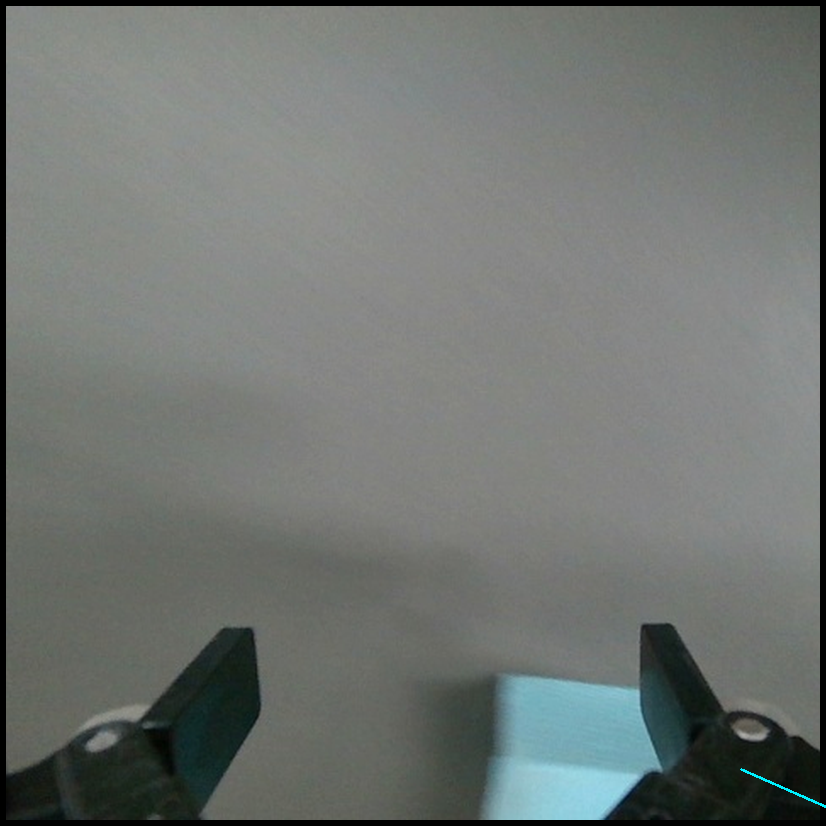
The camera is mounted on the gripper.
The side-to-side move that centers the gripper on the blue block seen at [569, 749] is 0.04 m to the right.
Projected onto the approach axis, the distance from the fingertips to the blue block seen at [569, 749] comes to 0.07 m.
